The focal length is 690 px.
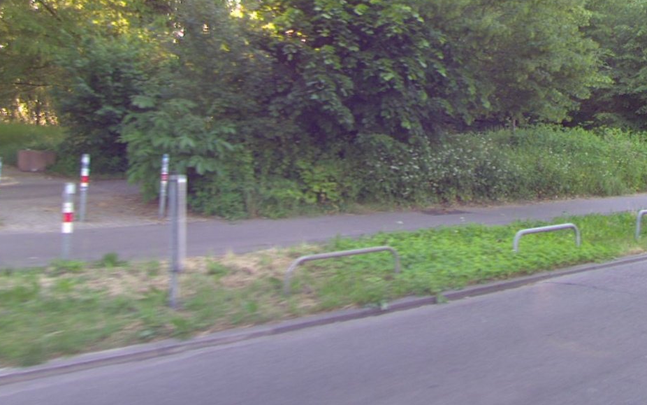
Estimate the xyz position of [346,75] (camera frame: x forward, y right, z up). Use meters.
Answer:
(11.81, 0.39, 2.10)

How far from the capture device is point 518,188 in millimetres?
16400

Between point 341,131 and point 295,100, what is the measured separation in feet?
4.28

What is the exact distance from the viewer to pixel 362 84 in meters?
12.7

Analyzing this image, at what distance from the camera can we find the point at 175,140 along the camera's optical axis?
35.8 ft

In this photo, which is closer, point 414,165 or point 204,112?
point 204,112

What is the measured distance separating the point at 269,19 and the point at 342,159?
284 centimetres

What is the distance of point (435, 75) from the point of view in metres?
13.4

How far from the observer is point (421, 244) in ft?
29.1

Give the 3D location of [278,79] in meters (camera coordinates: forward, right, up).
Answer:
(12.32, -0.80, 2.12)

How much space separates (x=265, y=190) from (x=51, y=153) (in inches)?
316

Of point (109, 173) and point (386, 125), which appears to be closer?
point (386, 125)

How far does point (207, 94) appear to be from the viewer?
12.2m

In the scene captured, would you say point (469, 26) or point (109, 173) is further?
point (109, 173)

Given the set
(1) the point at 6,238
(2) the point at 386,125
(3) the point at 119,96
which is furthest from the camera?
(3) the point at 119,96

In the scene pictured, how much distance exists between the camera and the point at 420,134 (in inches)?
507

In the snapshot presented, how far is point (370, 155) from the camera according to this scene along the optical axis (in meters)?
12.8

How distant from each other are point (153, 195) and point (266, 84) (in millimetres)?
2811

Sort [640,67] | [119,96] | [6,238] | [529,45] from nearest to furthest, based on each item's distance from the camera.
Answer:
[6,238] < [529,45] < [119,96] < [640,67]

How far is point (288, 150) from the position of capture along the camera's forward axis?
41.5 ft

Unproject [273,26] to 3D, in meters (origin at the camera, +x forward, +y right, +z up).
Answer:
(12.67, -0.93, 3.15)

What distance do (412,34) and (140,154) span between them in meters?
5.35

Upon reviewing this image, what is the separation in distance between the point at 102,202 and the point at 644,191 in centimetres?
1537
